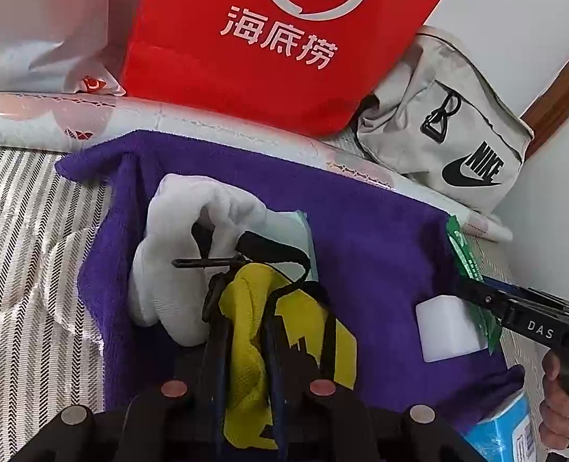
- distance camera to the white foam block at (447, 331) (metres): 0.222
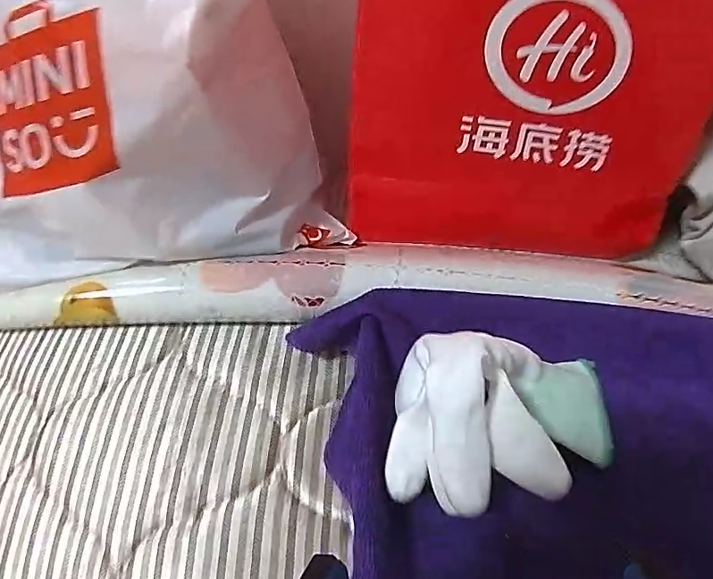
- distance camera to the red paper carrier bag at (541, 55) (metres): 0.285
